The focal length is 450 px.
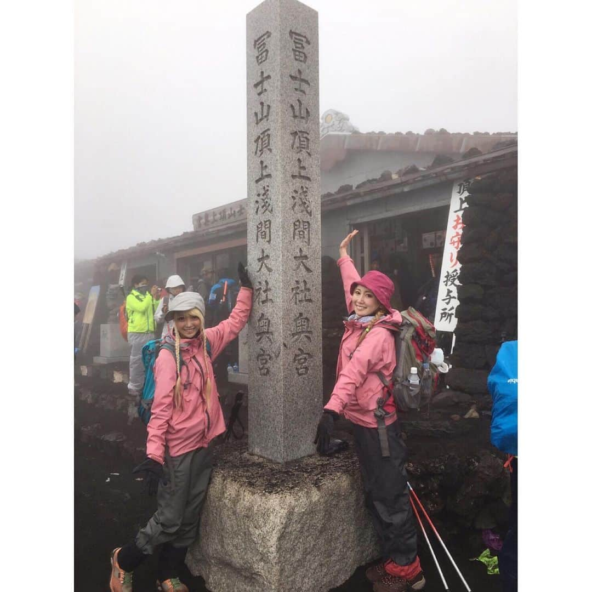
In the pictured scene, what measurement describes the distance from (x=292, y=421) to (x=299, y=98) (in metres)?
2.20

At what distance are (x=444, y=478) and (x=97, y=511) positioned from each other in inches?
116

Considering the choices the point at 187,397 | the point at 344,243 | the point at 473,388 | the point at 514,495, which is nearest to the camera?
the point at 514,495

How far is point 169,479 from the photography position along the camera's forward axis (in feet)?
8.46

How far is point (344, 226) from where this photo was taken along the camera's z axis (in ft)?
19.7

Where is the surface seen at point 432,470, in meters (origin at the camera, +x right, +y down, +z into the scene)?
(1.08, 1.37, 3.52)

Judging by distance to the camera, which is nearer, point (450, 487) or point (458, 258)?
point (450, 487)

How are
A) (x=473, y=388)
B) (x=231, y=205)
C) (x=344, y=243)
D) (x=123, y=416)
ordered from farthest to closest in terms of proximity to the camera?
(x=231, y=205), (x=123, y=416), (x=473, y=388), (x=344, y=243)

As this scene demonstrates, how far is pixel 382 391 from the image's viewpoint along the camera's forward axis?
265 cm

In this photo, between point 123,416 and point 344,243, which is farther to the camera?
point 123,416

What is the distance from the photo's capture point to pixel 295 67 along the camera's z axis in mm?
3035

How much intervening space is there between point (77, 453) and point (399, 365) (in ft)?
14.7

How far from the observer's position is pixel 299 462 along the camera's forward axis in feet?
9.85

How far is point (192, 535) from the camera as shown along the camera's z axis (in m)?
2.73

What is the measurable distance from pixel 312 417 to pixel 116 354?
4.73 metres

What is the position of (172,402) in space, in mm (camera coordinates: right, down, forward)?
(-697, 603, 2521)

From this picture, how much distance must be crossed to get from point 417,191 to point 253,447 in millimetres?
3600

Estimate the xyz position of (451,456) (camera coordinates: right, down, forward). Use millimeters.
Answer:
(1251, 1291, 3586)

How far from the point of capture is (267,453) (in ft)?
10.0

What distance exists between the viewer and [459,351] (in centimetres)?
498

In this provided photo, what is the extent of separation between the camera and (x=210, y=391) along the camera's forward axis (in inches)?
105

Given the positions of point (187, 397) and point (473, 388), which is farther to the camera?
point (473, 388)

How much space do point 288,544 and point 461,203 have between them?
3.91m
